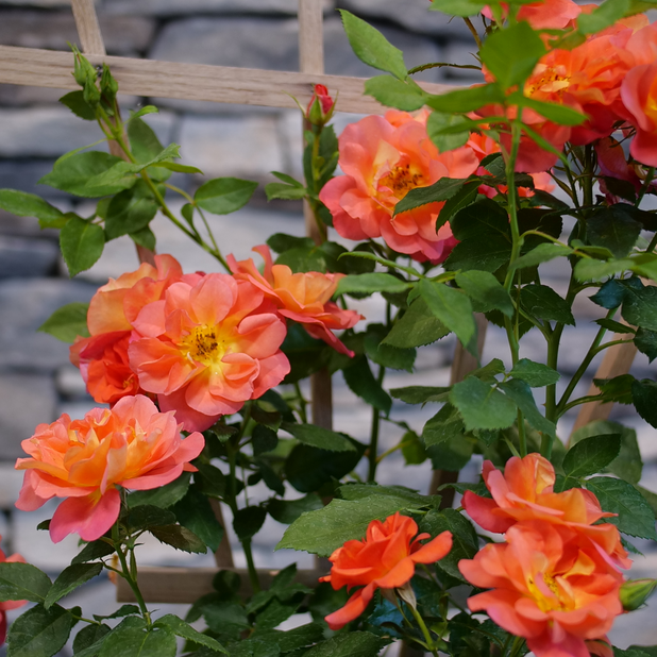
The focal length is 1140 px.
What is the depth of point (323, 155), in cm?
57.2
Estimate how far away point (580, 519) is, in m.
0.41
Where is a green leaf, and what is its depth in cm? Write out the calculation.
Position in the image: (341, 522)
Endpoints: (278, 545), (426, 499)
Span in the image = √((426 - 278)² + (545 - 499)²) = 155 px
Physical span ≈ 6.4 cm
Distance from the camera = focal length × physical span / span in the image = 1140 × 6.4 / 155 = 47.1 cm
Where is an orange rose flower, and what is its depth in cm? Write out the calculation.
Position in the image: (102, 462)
Endpoints: (15, 503), (198, 433)
Span in the image = √((198 - 15)² + (503 - 433)²) = 196 px
Physical span ≈ 7.7 cm
Distance from the camera = focal length × physical span / span in the image = 1140 × 7.7 / 196 = 44.8 cm
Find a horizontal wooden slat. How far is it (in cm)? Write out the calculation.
Position in the image: (195, 584)
Endpoints: (116, 590), (322, 573)
Span in the image = √((322 - 116)² + (590 - 573)²) = 207 px
Physical span ≈ 11.5 cm
Distance from the camera = focal length × physical span / span in the image = 1140 × 11.5 / 207 = 63.3 cm
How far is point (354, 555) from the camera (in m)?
0.42
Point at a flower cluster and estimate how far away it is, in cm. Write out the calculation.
Position in the image: (201, 335)
Endpoints: (71, 358), (354, 312)
Span in the image = √((354 - 71)² + (358 - 312)²) = 287 px
Physical span ≈ 12.6 cm
Distance from the camera = focal length × physical span / span in the image = 1140 × 12.6 / 287 = 50.0 cm
